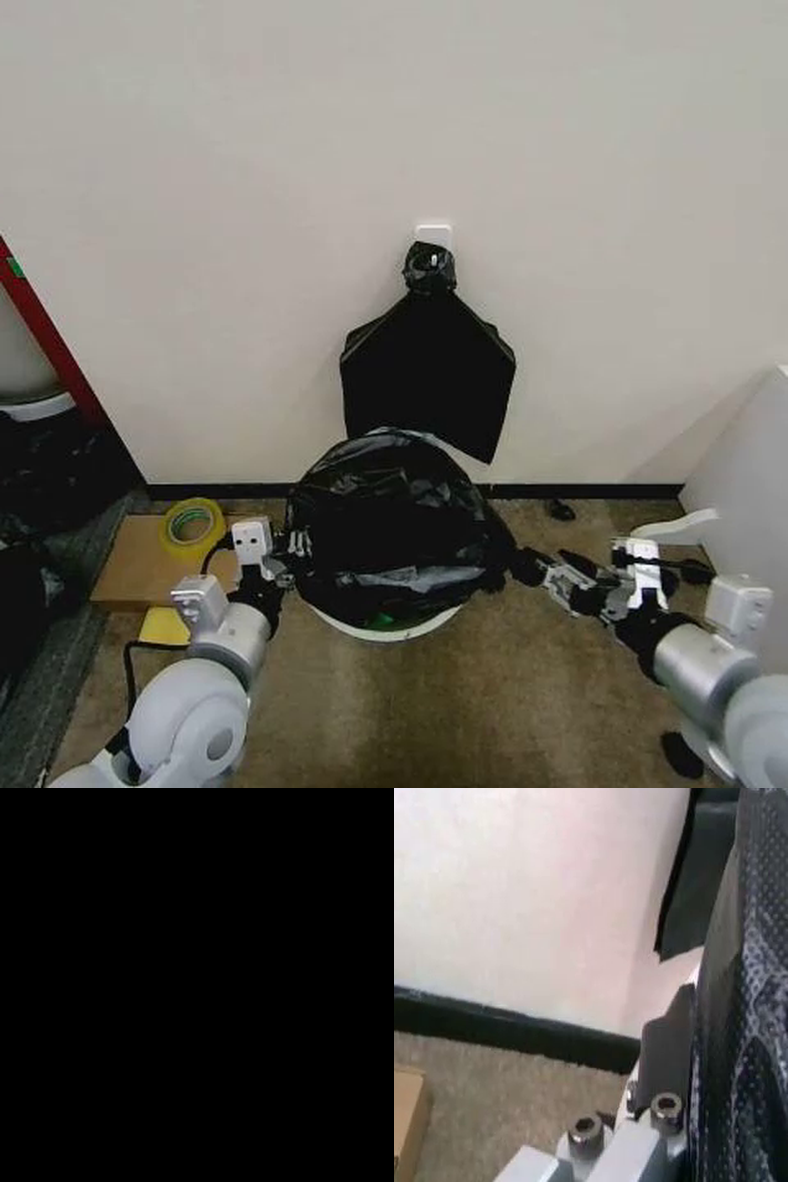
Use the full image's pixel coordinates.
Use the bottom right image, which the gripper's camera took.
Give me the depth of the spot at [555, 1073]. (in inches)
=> The spot at [555, 1073] sits about 20.7 in away.
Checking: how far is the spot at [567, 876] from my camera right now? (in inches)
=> That's 15.4 in.
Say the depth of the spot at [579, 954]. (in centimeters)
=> Around 44.5 cm.
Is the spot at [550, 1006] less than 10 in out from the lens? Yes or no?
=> no
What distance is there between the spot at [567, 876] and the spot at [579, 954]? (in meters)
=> Somewhere around 0.075 m.
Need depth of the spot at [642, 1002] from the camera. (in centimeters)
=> The depth is 48.3 cm.
